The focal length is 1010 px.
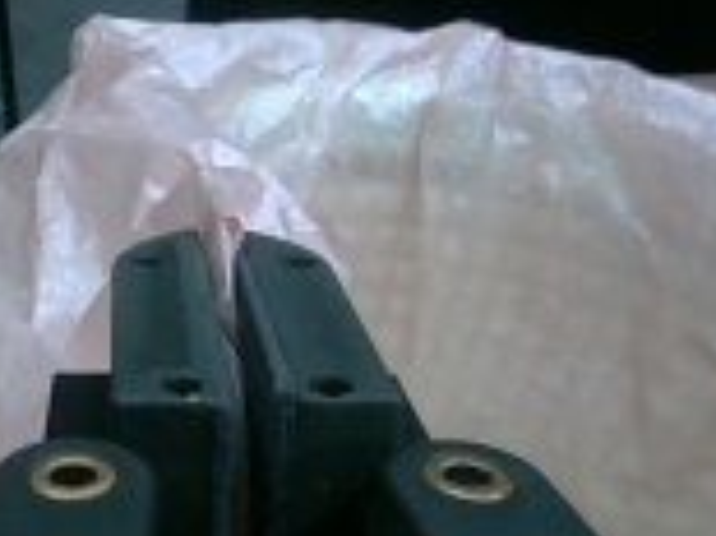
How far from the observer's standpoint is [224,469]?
3.05 inches

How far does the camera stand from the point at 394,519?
73 millimetres

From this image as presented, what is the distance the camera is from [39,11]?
2.283m

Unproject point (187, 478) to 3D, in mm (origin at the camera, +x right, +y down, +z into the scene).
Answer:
(-13, 16, 77)

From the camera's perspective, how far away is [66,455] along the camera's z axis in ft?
0.232

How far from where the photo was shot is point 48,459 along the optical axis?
7.0 cm

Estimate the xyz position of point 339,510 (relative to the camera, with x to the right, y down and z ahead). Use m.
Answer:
(-0.002, 0.019, 0.080)

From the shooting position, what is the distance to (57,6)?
2.318 meters

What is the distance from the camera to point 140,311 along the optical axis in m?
0.090

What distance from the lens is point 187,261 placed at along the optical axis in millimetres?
101

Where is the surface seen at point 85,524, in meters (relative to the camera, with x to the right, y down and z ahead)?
(-0.018, 0.017, 0.064)

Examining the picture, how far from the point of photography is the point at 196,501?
0.077 metres
